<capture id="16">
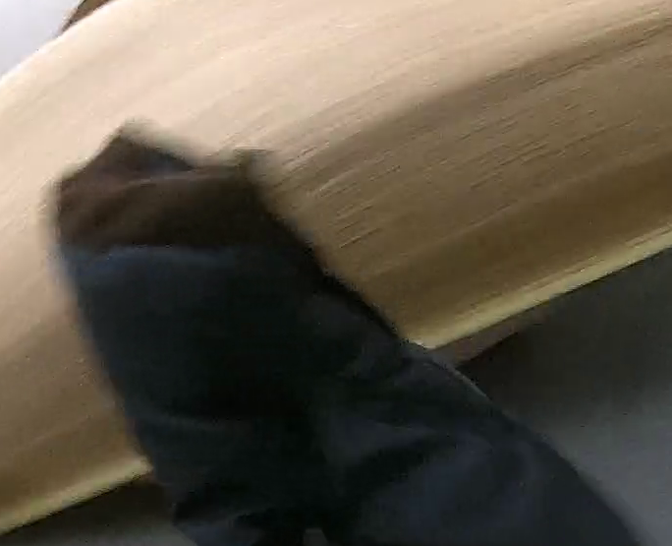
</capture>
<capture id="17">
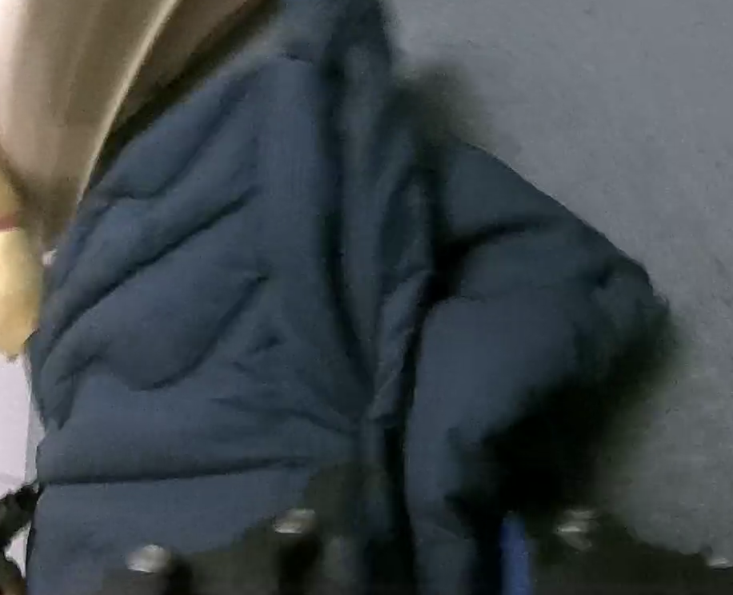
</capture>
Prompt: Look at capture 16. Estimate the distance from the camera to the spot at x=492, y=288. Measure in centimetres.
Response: 41.5 cm

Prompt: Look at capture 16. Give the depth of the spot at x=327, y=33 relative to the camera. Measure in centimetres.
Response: 46.4 cm

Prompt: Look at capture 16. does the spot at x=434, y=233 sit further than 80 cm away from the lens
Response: No

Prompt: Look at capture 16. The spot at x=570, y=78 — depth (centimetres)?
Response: 36.6 cm

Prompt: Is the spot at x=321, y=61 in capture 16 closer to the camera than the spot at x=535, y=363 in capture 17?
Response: No

